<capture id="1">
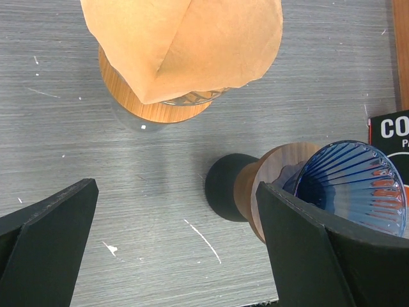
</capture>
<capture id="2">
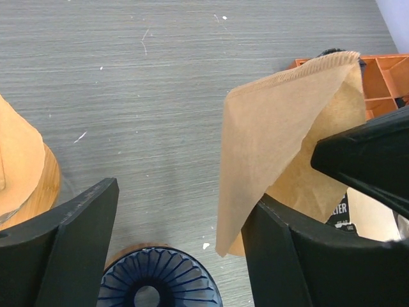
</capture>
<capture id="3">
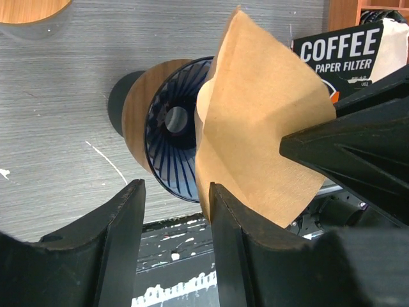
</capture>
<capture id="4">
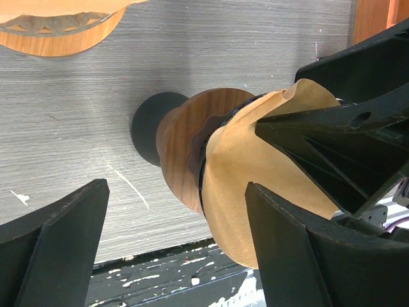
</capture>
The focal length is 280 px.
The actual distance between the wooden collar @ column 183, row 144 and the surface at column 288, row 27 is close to 0.284 m.
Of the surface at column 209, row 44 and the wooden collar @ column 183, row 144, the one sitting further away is the surface at column 209, row 44.
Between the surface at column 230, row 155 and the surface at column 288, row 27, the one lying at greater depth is the surface at column 288, row 27.
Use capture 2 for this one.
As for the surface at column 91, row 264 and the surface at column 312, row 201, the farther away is the surface at column 312, row 201.
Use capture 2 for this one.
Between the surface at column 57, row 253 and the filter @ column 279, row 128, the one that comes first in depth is the surface at column 57, row 253.
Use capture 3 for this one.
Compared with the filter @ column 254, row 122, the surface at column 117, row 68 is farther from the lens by 0.168 m.
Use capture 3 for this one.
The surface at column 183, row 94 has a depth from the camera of 0.215 m.
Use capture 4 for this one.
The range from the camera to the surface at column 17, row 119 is 0.265 m.
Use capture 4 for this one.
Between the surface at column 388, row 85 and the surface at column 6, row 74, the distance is 0.318 m.
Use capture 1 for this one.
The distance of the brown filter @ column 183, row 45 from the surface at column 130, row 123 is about 0.163 m.
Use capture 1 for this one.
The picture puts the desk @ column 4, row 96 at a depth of 0.299 m.
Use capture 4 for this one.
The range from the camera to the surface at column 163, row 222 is 0.365 m.
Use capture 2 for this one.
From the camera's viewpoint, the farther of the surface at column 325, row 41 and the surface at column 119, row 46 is the surface at column 325, row 41.
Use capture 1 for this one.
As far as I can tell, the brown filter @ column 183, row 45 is 0.207 m from the camera.
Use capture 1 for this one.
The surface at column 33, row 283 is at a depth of 0.081 m.
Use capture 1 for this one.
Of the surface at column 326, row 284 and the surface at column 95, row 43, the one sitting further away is the surface at column 95, row 43.
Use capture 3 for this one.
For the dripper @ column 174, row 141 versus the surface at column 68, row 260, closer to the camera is the surface at column 68, row 260.
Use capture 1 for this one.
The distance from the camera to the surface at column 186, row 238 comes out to 0.359 m.
